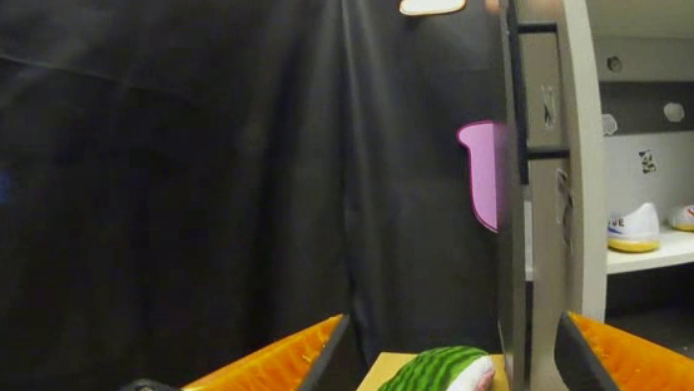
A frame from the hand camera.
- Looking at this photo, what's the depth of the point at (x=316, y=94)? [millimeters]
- It's about 927 millimeters away.
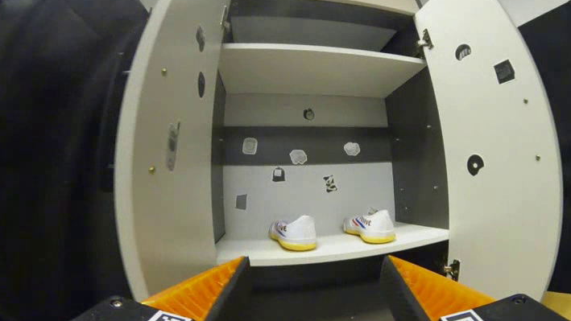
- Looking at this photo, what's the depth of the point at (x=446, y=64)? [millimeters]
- It's about 430 millimeters away.
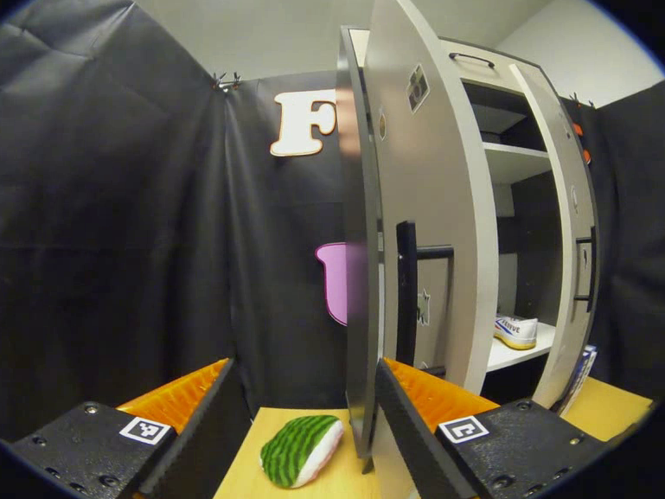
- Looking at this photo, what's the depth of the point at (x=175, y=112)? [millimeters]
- It's about 551 millimeters away.
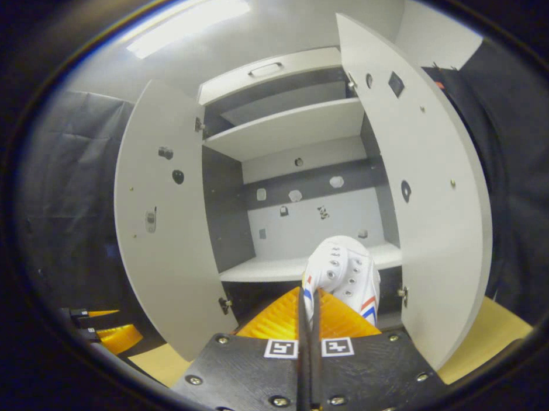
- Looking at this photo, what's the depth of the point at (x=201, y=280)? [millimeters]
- It's about 413 millimeters away.
